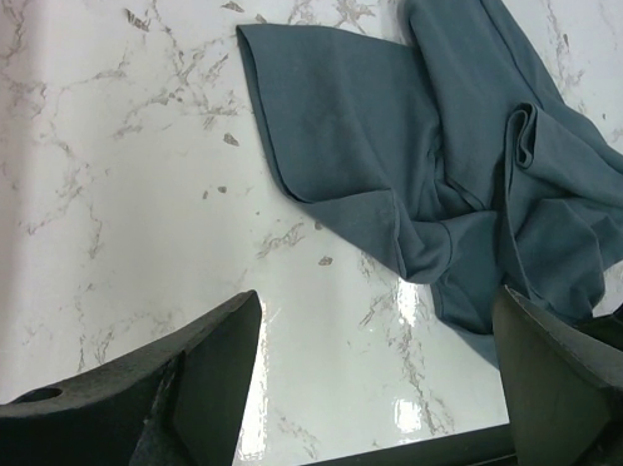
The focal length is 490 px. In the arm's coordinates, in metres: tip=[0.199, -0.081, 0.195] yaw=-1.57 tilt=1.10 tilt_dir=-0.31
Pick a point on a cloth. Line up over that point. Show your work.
Cloth: at (440, 152)
Going straight down, the gripper lands at: (220, 304)
Gap right in the image ≈ 0.164 m
Gap up in the image ≈ 0.122 m
Image right, in the arm's axes = (cos(yaw), sin(yaw)) = (cos(-1.57), sin(-1.57)) = (0.001, -1.000)
Image up, in the arm's axes = (-sin(yaw), cos(yaw)) = (1.000, 0.001)
Move = gap right × image right + gap up × image up = 0.164 × (0.001, -1.000) + 0.122 × (1.000, 0.001) = (0.122, -0.164) m
New position = tip + move = (0.199, -0.081) + (0.122, -0.164) = (0.321, -0.245) m
Length of the move = √(0.122² + (-0.164)²) = 0.204 m
Lined up before the move (within 0.02 m)? 0.204 ≥ 0.02, so no
